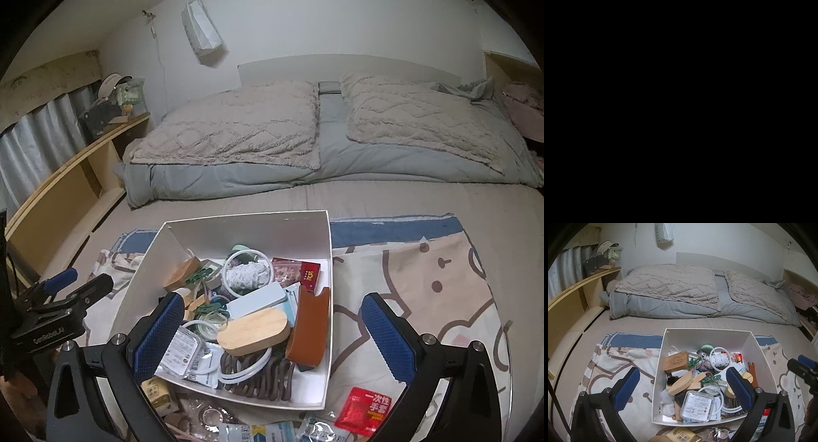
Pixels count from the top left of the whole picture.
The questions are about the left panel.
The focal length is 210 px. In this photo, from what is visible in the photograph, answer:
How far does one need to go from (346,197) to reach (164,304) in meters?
0.541

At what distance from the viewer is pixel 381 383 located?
20.7 cm

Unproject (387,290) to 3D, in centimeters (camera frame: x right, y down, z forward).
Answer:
(19.4, 9.7, 31.3)

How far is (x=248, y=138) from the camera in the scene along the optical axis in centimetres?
61.5

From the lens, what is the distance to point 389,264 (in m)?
0.337

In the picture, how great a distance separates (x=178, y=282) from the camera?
0.328m

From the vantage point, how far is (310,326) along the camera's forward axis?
0.800 ft

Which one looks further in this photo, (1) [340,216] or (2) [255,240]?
(1) [340,216]

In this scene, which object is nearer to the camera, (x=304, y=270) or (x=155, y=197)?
(x=304, y=270)

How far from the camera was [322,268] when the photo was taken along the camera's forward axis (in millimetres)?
362

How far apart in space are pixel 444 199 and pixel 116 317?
801 mm

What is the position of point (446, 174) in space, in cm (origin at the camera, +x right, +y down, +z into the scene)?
(56.3, -19.1, 49.3)

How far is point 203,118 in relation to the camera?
0.661 m

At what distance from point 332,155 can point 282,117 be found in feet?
0.684

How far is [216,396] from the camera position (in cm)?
15.2

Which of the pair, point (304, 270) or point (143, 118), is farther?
point (143, 118)

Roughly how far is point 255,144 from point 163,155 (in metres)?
0.330
